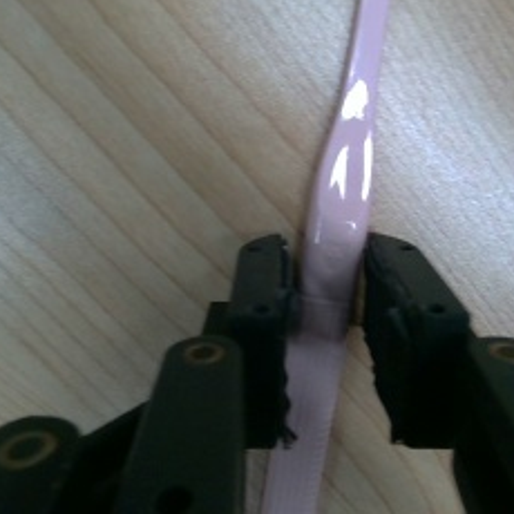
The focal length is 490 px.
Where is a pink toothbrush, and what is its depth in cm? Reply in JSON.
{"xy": [338, 222], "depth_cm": 8.9}
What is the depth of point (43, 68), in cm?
10.1
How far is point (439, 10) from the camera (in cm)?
9.9
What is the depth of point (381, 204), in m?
0.104
